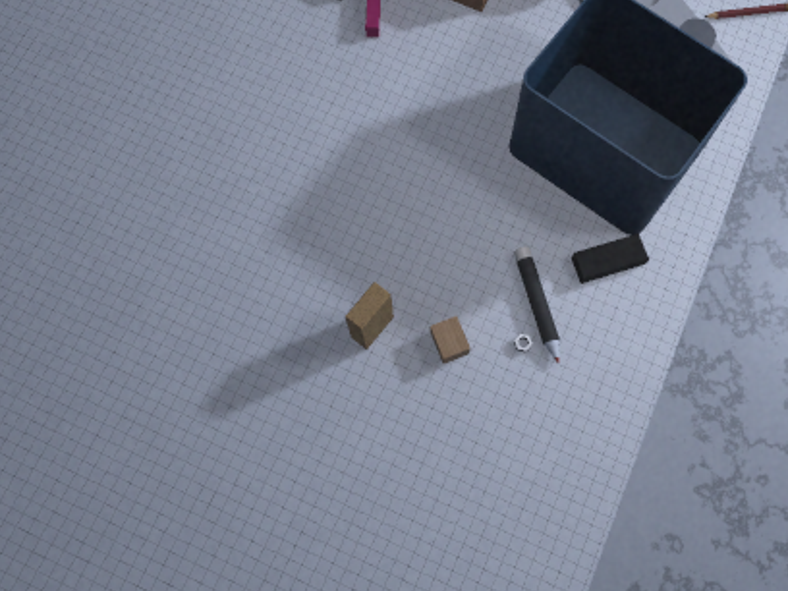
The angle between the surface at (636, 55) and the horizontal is 90 degrees.
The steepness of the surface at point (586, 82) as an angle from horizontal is 1 degree.
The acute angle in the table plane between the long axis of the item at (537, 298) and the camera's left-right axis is 75 degrees.
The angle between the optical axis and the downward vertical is 16 degrees.
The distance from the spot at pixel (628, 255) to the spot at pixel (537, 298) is 4 in.
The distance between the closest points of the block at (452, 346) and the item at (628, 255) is 5 in.
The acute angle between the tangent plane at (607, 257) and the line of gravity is 89 degrees.
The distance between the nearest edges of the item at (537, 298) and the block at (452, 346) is 3 in.
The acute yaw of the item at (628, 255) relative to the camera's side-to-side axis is 17 degrees.
